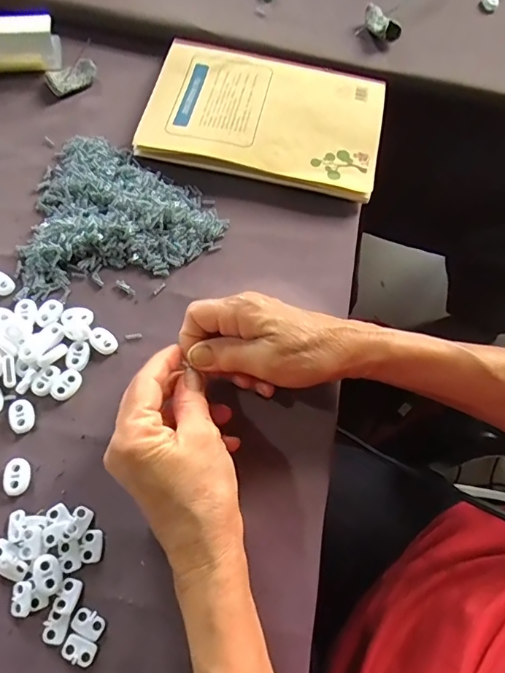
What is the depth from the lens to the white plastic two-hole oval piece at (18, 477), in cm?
30.0
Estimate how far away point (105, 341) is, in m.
0.34
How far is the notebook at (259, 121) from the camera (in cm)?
41.7
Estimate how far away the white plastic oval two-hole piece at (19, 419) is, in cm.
31.5
